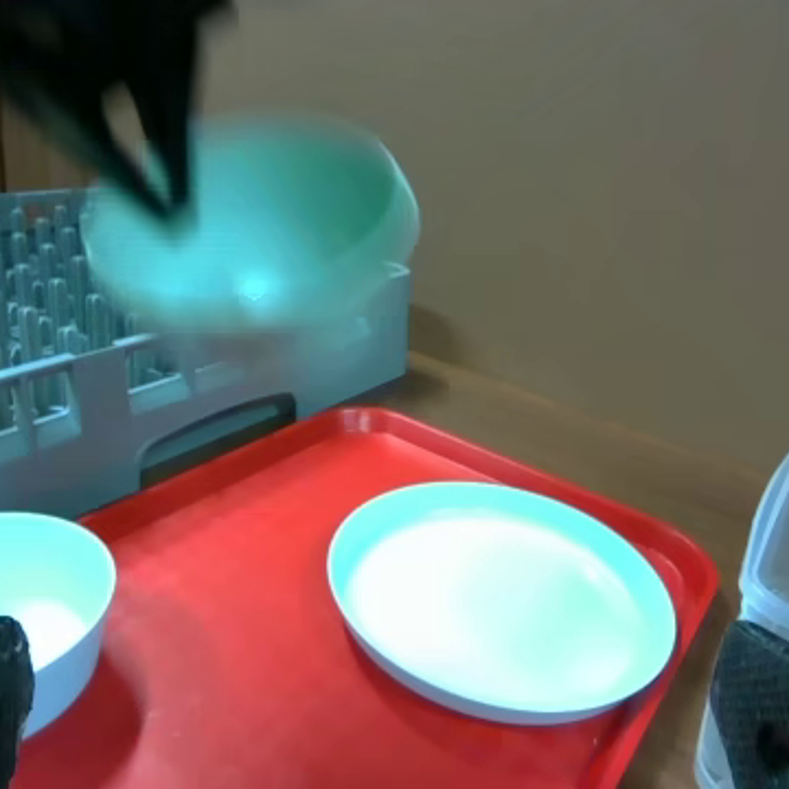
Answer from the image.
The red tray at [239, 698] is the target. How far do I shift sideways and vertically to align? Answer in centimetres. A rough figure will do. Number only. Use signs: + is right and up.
-6, -19
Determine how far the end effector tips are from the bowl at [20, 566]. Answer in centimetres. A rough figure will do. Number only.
31
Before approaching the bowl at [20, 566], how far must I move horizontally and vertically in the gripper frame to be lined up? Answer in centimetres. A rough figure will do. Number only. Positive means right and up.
-17, -15
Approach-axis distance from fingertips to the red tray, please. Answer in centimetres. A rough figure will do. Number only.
16
